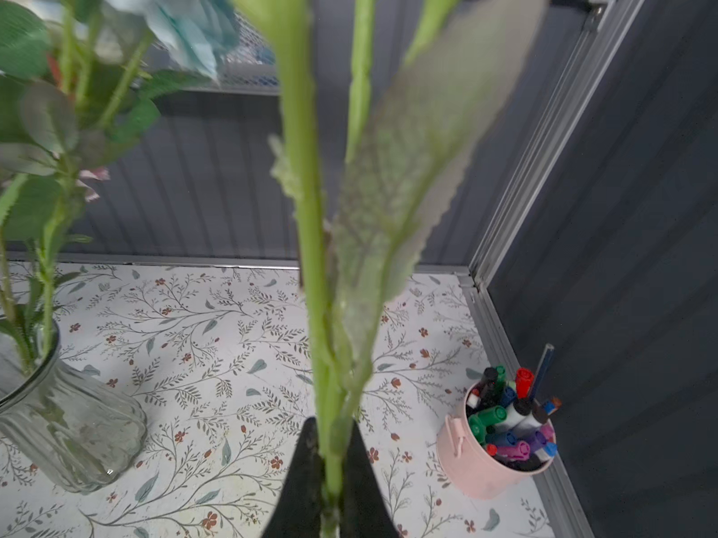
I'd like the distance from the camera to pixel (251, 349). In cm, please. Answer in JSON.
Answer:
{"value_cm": 49}
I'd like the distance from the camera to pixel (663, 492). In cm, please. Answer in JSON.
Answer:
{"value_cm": 36}
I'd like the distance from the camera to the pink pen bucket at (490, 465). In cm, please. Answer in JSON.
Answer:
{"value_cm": 34}
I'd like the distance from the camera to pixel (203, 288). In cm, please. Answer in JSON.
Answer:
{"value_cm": 57}
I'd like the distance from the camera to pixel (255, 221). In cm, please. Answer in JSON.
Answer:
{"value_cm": 57}
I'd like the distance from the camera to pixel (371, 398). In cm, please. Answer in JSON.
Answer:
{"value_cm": 47}
